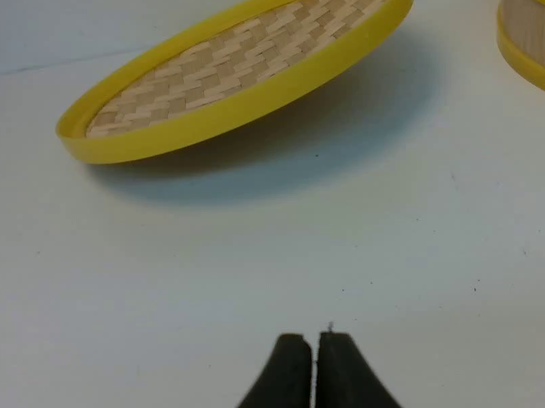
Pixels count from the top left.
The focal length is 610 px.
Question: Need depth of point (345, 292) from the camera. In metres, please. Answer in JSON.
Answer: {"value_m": 0.306}

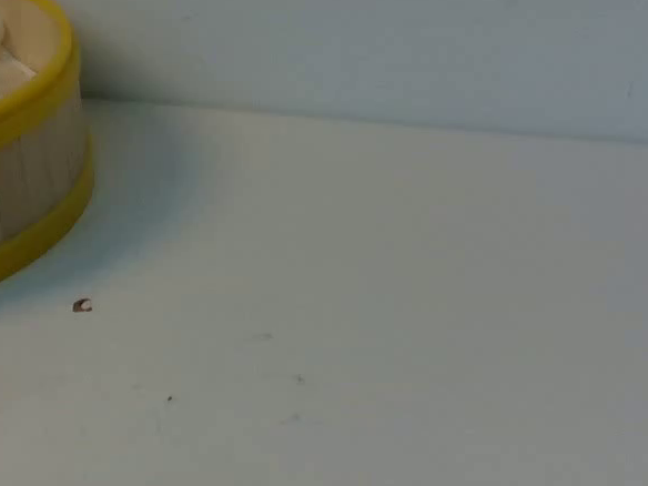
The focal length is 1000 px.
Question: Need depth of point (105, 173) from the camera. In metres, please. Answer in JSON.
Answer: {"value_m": 0.514}

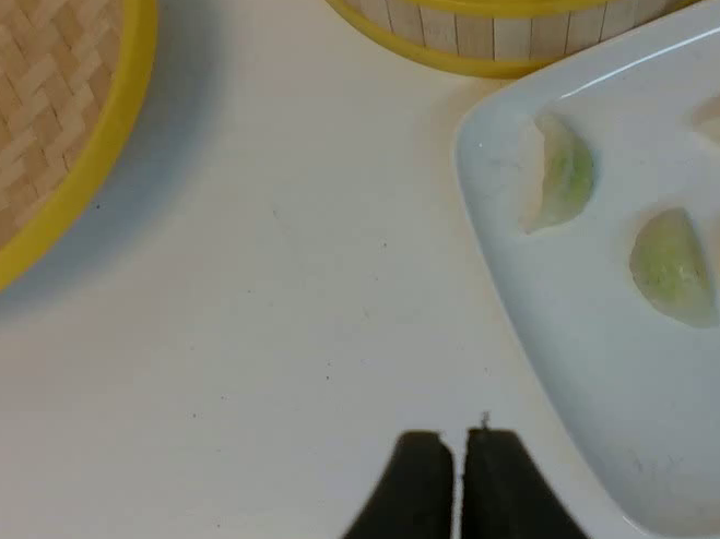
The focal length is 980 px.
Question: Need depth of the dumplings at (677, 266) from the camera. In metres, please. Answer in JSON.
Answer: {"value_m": 0.443}

